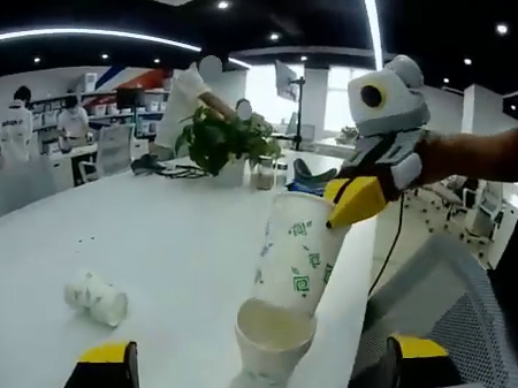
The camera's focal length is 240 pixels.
- Filling the blank in 'the leafy potted plant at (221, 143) is to the ___ of the white paper cup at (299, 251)', which word makes it false, left or right?
Options: right | left
- right
- If the items were numbered upward starting from the bottom of the picture, which of the white paper cup or the leafy potted plant gets the smaller number?
Options: the leafy potted plant | the white paper cup
- the white paper cup
- Is it untrue that the white paper cup is not left of the leafy potted plant?
Options: no | yes
- no
